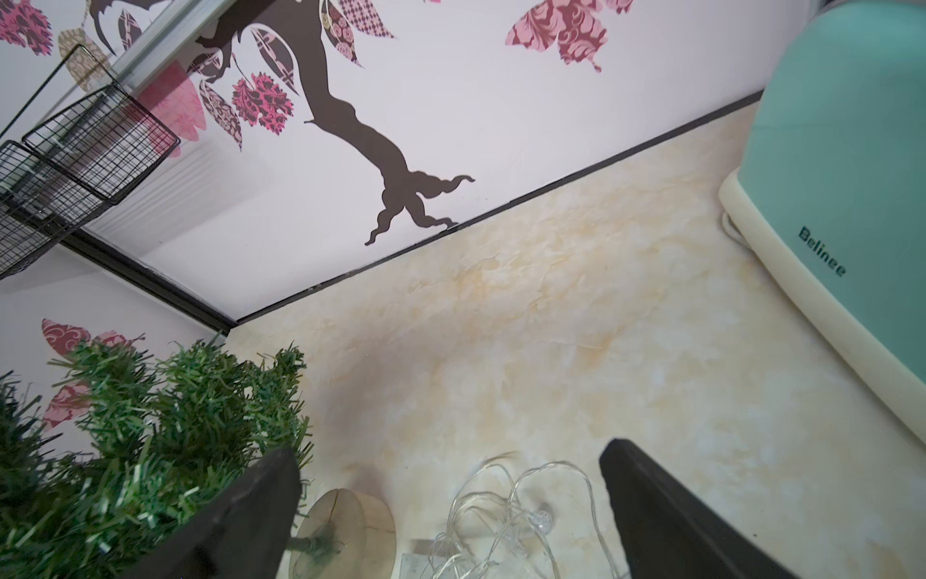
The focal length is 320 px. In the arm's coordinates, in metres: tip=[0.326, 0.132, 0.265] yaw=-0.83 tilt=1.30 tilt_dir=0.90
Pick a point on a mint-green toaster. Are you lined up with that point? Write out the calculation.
Mint-green toaster: pixel (824, 194)
Going straight down, the gripper lands at: (611, 571)
Offset right in the image ≈ 0.229 m
Offset up in the image ≈ 0.182 m
Image right, in the arm's axes = (cos(yaw), sin(yaw)) = (cos(-0.83), sin(-0.83)) = (0.675, -0.738)
Image up, in the arm's axes = (-sin(yaw), cos(yaw)) = (0.738, 0.675)
Move = offset right × image right + offset up × image up = 0.229 × (0.675, -0.738) + 0.182 × (0.738, 0.675) = (0.289, -0.046) m
Goal = tip + move = (0.326, 0.132) + (0.289, -0.046) = (0.615, 0.086) m
Distance to move = √(0.289² + (-0.046)²) = 0.293 m
Lined up (within 0.02 m)? 0.293 ≥ 0.02, so no
